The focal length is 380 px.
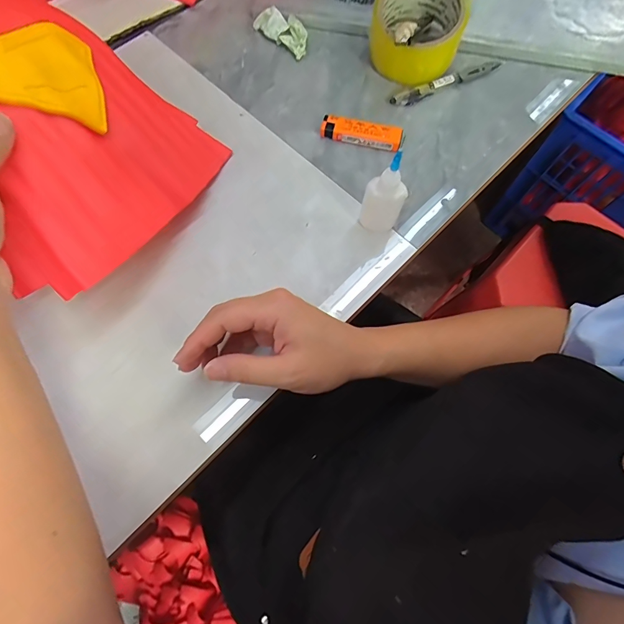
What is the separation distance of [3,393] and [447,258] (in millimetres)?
1188

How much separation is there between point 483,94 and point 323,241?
254 millimetres

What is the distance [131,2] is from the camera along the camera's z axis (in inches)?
17.15

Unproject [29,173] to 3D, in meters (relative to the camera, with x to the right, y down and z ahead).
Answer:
(-0.188, -0.092, 0.250)

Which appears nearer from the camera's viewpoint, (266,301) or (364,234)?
(266,301)

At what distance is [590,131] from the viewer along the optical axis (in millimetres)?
842

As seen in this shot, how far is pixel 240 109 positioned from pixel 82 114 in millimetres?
169

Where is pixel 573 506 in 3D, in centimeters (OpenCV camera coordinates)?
(12.5, 9.3, 17.9)

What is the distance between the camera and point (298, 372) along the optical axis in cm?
23.9

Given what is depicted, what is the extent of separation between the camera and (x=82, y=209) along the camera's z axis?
10.39 inches

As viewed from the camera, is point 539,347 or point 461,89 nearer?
point 539,347

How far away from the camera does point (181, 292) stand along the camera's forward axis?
0.32 m

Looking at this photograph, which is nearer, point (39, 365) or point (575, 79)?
point (39, 365)

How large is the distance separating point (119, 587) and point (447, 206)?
3.005ft

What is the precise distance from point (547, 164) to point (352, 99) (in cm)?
82.3

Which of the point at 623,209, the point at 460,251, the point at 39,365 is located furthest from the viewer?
the point at 460,251

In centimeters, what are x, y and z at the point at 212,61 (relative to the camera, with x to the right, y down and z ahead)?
(-11.0, -27.8, 41.8)

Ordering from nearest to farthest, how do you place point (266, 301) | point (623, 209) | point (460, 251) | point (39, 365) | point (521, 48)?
point (266, 301) < point (39, 365) < point (521, 48) < point (623, 209) < point (460, 251)

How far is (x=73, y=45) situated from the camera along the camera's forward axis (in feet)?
0.89

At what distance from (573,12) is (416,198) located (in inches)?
12.96

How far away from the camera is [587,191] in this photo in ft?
3.11

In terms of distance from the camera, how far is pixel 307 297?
322 mm

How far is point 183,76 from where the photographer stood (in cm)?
41.0
